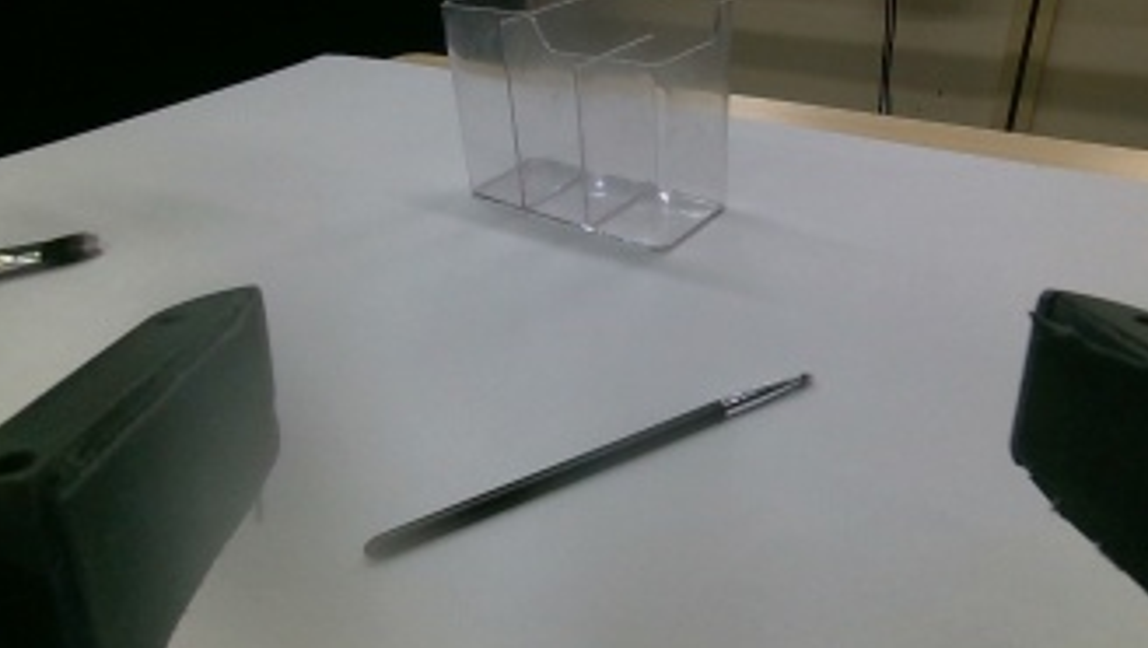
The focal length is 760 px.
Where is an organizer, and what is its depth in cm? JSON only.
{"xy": [586, 61], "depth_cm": 31.5}
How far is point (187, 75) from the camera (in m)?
1.042
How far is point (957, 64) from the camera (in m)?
1.399
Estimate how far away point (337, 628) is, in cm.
18.8
